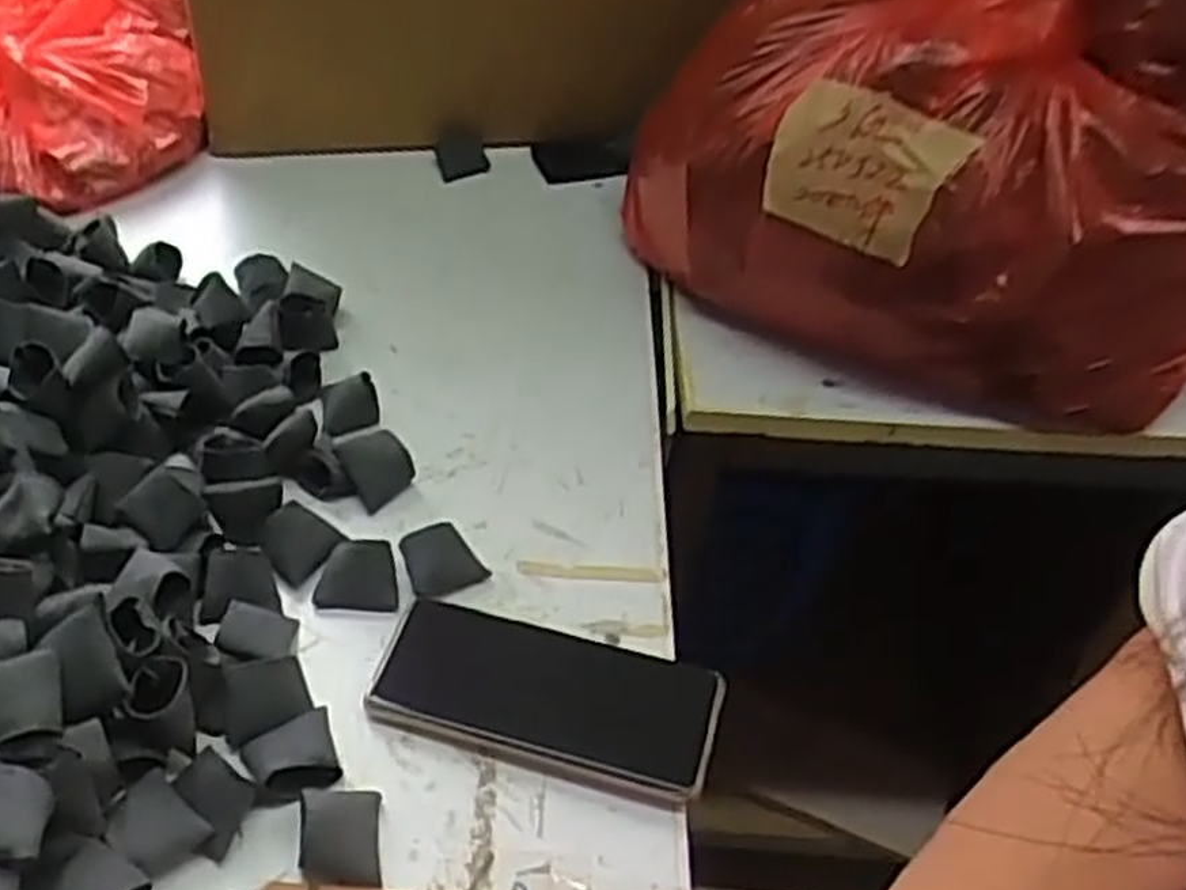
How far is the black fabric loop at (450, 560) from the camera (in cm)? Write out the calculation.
Edges: (413, 592), (483, 564)
True size ≈ 4.1 cm
Size in the image = √((483 - 413)² + (592 - 564)²) = 75 px
Focal length ≈ 1060 px
Distance = focal length · true size / size in the image = 1060 · 4.1 / 75 = 57.9 cm
